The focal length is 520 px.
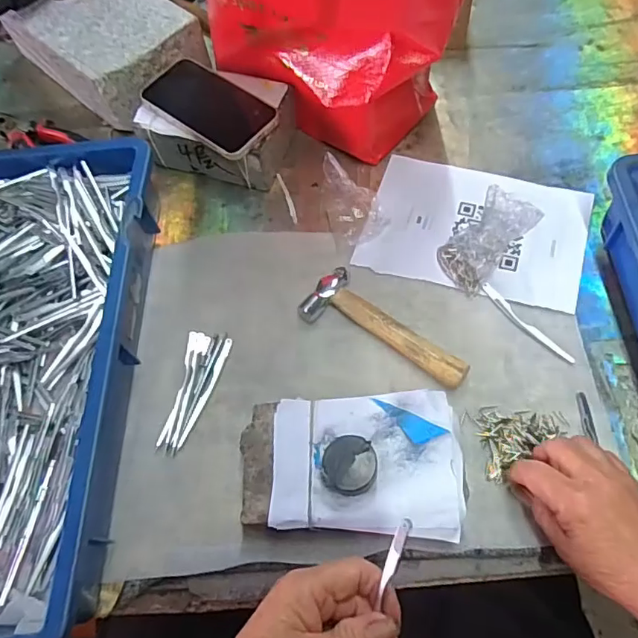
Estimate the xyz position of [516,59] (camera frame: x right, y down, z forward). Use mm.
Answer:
(236, -310, 605)

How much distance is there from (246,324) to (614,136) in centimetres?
43.4

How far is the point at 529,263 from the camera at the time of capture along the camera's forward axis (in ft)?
1.580

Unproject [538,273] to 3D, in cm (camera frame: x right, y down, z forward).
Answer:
(20.4, -4.2, 47.5)

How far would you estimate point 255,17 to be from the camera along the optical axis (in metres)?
0.439

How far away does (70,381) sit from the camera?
1.480 feet

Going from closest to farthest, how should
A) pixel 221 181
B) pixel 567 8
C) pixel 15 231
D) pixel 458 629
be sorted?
pixel 458 629
pixel 15 231
pixel 221 181
pixel 567 8

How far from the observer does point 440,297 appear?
18.86 inches

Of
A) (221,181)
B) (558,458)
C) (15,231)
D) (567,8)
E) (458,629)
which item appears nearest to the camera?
(558,458)

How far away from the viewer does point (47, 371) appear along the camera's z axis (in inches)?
18.32

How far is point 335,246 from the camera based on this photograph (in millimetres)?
512

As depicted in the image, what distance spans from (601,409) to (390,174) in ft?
0.977

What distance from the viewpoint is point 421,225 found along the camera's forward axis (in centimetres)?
51.3

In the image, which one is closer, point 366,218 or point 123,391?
point 123,391

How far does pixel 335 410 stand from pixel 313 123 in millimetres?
322

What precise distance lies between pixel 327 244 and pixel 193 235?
140 mm

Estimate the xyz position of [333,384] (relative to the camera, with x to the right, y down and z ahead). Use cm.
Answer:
(1.3, 5.8, 46.0)

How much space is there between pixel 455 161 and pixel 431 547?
0.381 meters

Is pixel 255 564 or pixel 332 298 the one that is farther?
pixel 332 298

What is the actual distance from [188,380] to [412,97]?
0.364 meters

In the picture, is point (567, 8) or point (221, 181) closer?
point (221, 181)

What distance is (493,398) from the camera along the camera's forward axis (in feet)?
1.426

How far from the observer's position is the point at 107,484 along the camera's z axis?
403mm
